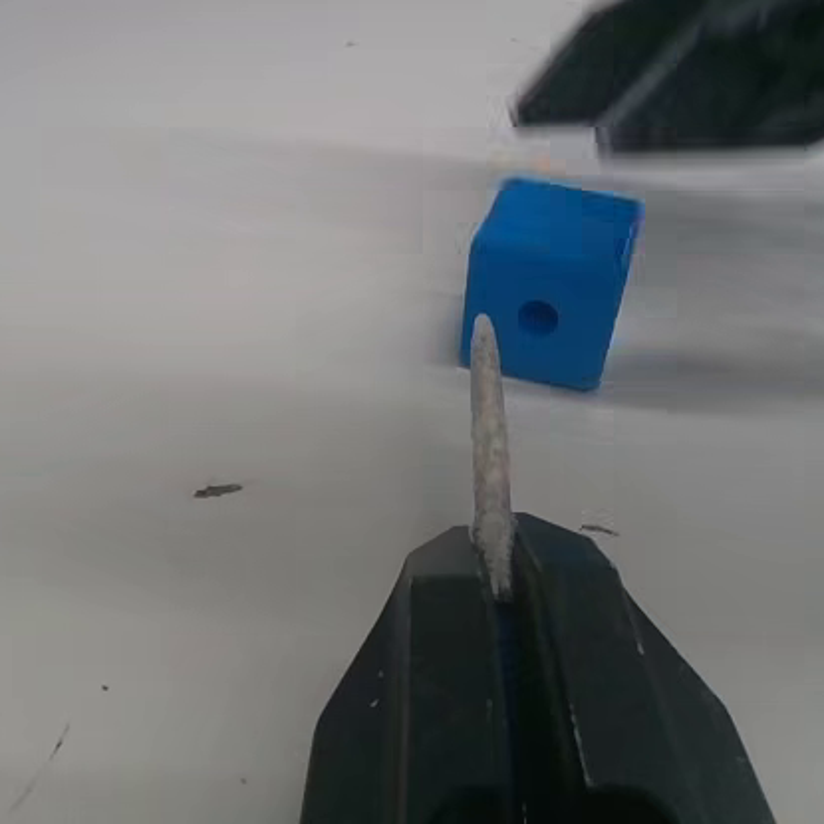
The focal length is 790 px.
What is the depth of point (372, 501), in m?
0.129
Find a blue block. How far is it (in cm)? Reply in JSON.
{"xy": [554, 280], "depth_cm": 14.1}
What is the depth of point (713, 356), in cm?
16.6
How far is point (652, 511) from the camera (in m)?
0.131
